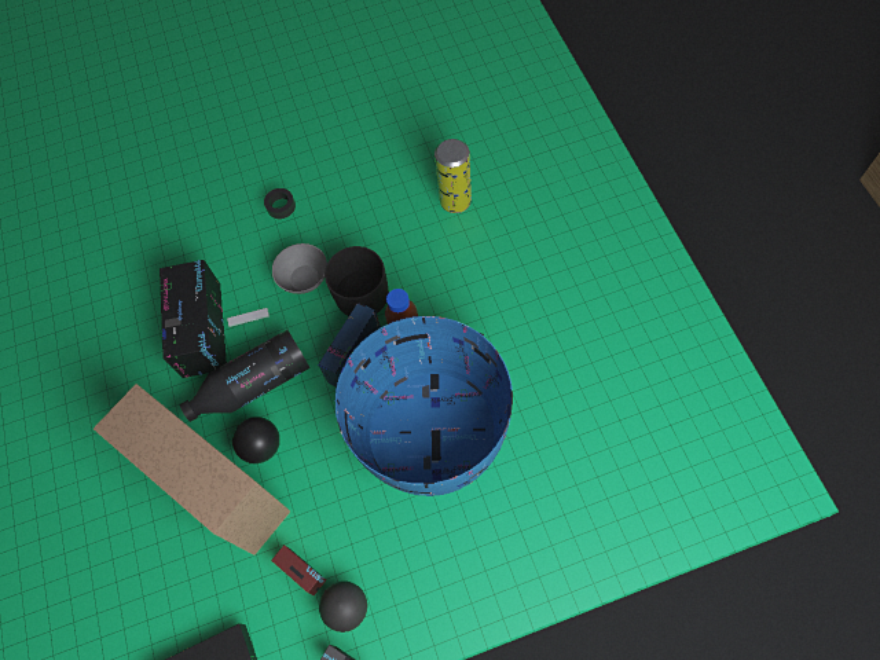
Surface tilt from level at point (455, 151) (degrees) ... 0
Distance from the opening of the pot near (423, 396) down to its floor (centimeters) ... 15.4
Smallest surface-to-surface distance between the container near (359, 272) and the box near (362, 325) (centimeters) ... 0.7
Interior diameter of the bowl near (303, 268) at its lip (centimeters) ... 8.5
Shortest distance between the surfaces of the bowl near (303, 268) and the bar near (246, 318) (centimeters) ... 4.1
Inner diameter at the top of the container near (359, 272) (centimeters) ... 8.7
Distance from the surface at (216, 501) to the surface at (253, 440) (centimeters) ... 15.1
